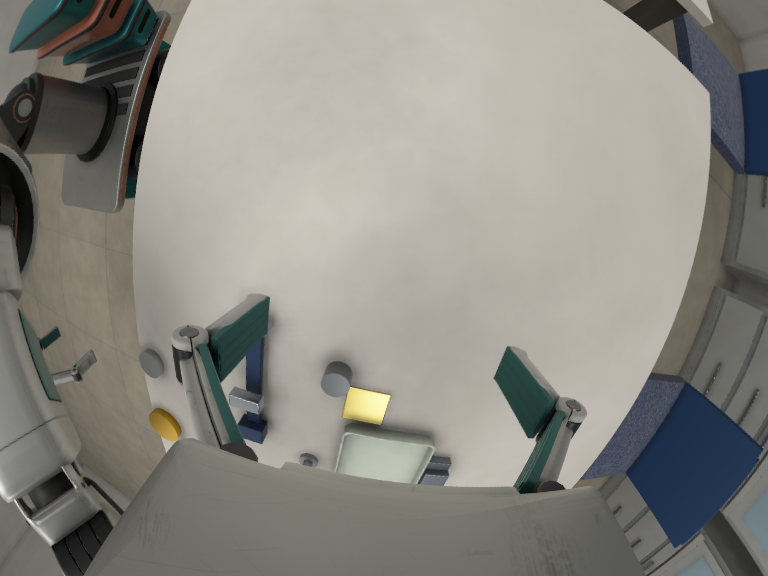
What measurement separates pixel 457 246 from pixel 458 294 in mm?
50

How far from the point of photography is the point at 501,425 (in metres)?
0.350

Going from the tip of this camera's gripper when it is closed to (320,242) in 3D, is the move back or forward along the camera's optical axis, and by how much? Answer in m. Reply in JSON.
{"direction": "forward", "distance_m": 0.116}

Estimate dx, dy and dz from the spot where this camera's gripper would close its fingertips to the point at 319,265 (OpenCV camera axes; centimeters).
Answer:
(-6.7, -5.4, 12.3)

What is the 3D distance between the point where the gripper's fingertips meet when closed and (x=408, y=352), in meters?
0.156

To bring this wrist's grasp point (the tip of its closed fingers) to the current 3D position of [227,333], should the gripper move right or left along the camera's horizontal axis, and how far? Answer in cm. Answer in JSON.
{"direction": "left", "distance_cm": 7.1}

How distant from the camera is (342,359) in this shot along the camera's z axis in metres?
0.322

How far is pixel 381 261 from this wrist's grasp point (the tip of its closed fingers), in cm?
13.4

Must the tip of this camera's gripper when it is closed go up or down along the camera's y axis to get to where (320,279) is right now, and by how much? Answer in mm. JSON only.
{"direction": "up", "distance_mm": 40}

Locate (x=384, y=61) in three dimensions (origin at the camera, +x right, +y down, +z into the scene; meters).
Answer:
(0.000, -0.224, 0.232)

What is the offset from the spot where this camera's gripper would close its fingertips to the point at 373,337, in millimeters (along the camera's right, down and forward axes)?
(-14, 22, 144)

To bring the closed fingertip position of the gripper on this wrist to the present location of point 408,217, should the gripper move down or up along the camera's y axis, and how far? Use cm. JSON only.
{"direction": "up", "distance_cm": 9.9}

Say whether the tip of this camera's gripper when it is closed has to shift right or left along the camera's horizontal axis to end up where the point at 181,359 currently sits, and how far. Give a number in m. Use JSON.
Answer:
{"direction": "left", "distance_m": 0.084}

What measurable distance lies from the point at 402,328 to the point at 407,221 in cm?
11.2

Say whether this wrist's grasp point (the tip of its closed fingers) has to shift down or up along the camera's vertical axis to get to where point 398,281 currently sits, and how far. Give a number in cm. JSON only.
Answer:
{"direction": "up", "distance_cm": 3.8}

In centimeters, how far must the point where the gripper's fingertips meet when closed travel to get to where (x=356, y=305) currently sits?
13.8

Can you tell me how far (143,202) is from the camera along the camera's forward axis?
0.892ft

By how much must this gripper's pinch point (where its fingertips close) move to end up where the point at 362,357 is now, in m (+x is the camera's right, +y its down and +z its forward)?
(-0.026, 0.046, 0.152)

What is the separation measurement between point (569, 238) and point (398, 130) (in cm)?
21.5

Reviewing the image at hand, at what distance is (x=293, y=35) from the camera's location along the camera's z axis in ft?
0.725
